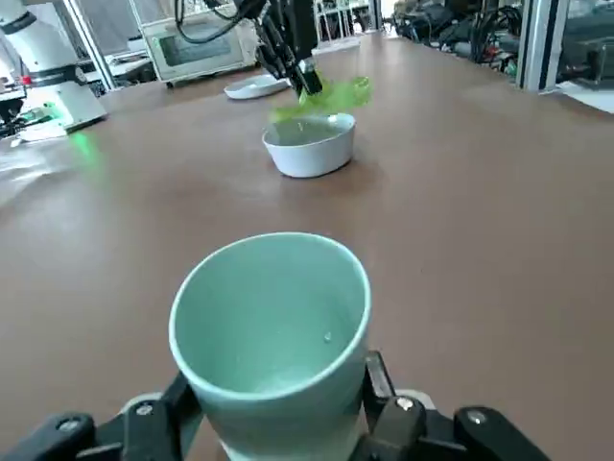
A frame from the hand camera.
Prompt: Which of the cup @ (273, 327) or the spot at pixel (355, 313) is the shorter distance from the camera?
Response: It looks like the spot at pixel (355, 313) is nearer.

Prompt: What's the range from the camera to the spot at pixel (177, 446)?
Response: Somewhere near 11.2 cm.

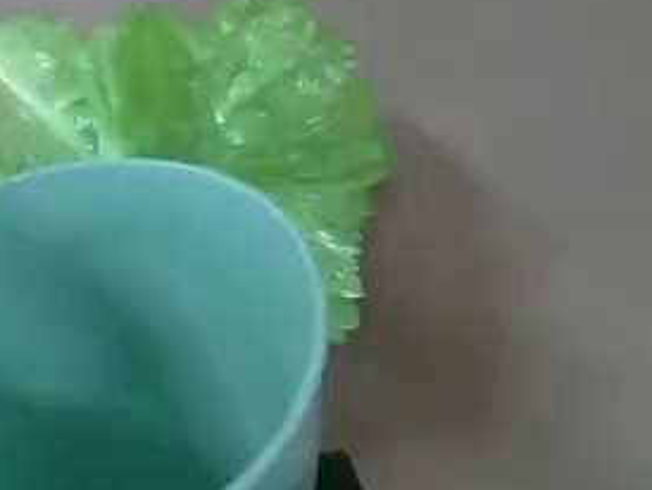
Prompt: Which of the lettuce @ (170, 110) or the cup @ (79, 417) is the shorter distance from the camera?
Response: It looks like the cup is nearer.

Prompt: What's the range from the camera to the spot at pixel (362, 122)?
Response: Somewhere near 25.3 cm.

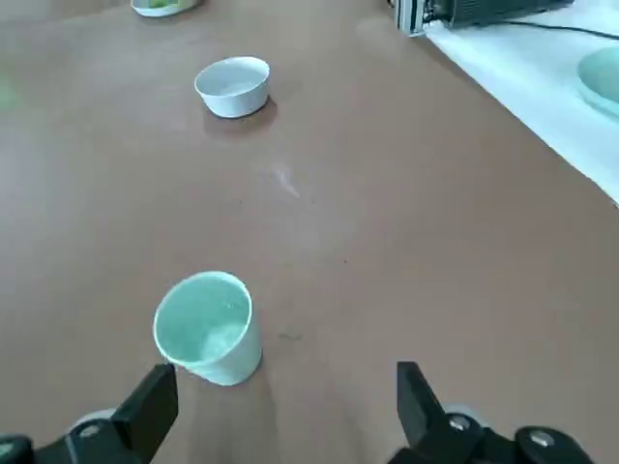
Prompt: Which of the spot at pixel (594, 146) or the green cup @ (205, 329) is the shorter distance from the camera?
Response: It looks like the green cup @ (205, 329) is nearer.

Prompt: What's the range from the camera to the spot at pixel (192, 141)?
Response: Somewhere near 56.7 cm.

